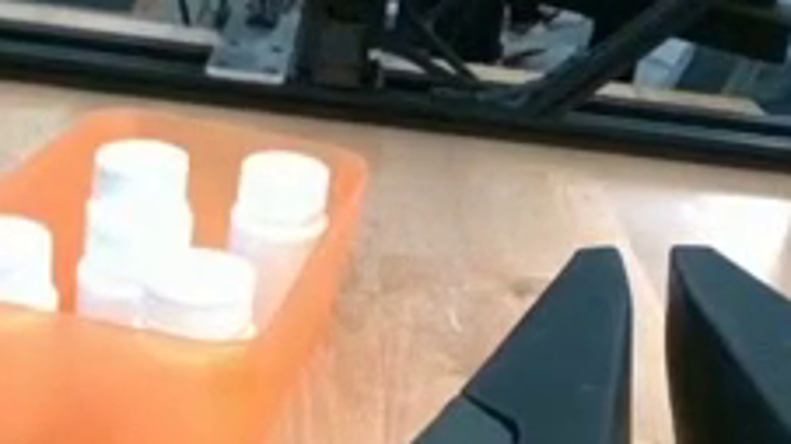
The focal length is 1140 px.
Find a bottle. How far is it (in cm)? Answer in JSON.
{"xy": [281, 215], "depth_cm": 46.3}
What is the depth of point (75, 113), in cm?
68.3
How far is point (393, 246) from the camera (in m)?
0.591
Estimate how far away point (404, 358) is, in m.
0.487
